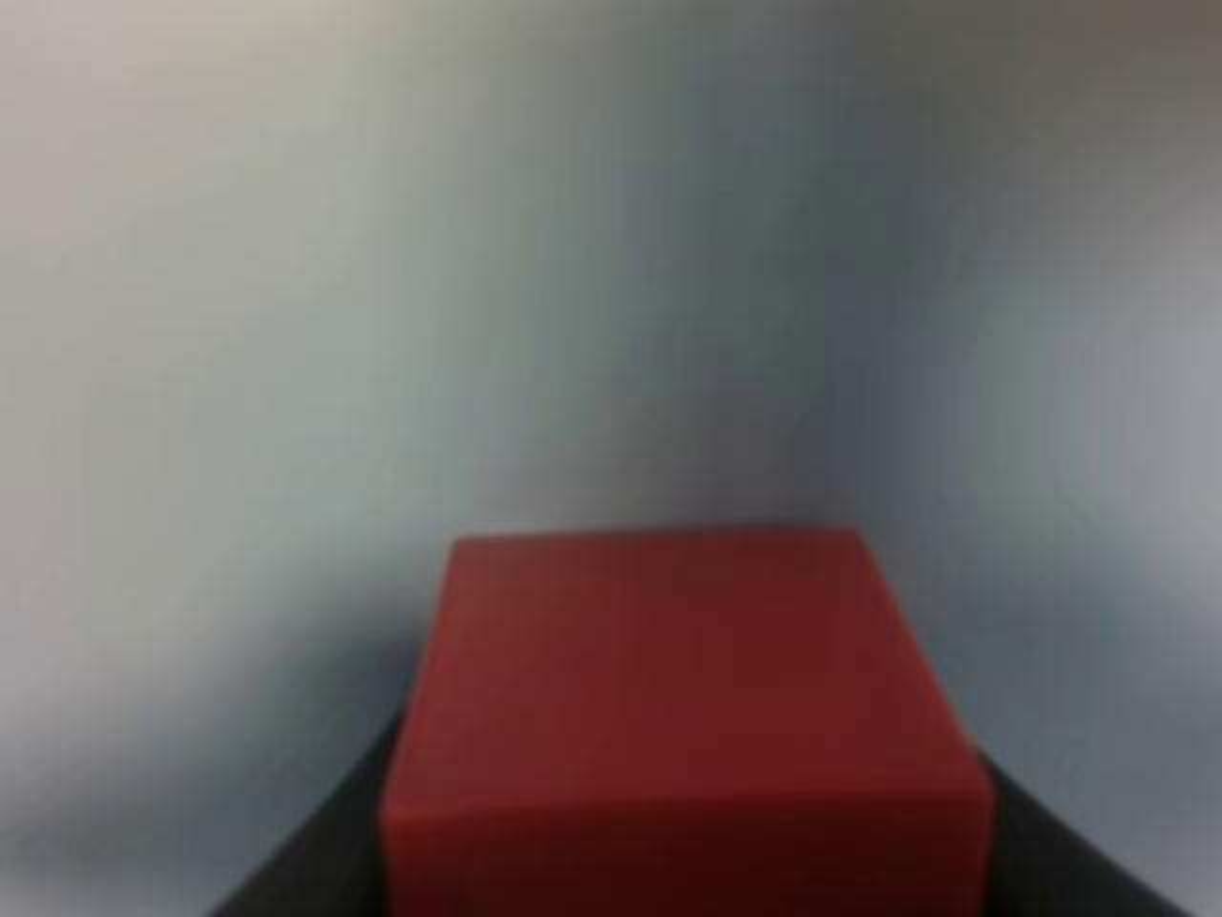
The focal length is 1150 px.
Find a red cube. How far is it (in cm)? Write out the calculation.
Position in the image: (678, 707)
Edges: (405, 722), (957, 722)
Span in pixels = 957 - 405 = 552 px
Real span ≈ 4.7 cm
Distance from the camera = focal length · real span / span in pixels = 1150 · 4.7 / 552 = 9.8 cm
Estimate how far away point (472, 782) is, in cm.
9.2
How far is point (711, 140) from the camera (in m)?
0.10
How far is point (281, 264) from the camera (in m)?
0.10
